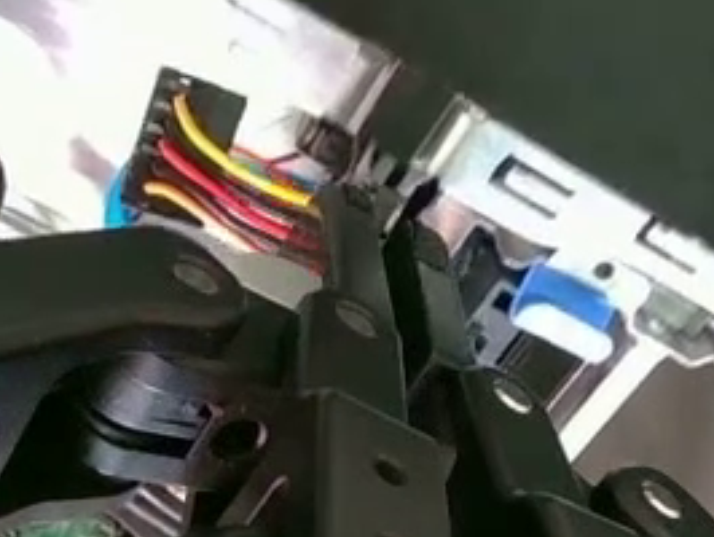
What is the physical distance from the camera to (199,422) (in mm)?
112

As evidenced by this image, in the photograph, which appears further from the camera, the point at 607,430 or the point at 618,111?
the point at 607,430

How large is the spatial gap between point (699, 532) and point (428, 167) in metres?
0.06

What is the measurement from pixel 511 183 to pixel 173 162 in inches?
2.08

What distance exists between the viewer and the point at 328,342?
4.49 inches

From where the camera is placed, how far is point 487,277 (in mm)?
181

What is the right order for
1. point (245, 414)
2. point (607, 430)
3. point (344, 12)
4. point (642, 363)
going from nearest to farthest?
point (245, 414)
point (344, 12)
point (642, 363)
point (607, 430)

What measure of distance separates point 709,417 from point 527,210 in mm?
123

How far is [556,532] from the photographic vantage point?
98mm

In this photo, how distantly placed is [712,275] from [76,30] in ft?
0.70

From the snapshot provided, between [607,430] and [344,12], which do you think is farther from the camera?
[607,430]

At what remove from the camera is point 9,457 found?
0.338 feet

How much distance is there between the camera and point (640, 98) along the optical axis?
0.473 feet

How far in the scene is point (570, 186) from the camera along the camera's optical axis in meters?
0.15

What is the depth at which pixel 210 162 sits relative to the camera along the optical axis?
16.7 cm

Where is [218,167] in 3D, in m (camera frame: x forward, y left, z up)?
(0.168, 0.022, 0.016)

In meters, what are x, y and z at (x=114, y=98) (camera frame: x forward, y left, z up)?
(0.320, 0.074, 0.051)

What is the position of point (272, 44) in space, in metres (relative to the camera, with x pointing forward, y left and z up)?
(0.144, 0.011, 0.030)

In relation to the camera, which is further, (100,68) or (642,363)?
(100,68)

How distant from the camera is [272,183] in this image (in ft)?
0.53

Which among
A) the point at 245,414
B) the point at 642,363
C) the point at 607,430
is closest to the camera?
the point at 245,414

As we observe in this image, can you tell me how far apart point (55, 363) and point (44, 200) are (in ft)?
0.83
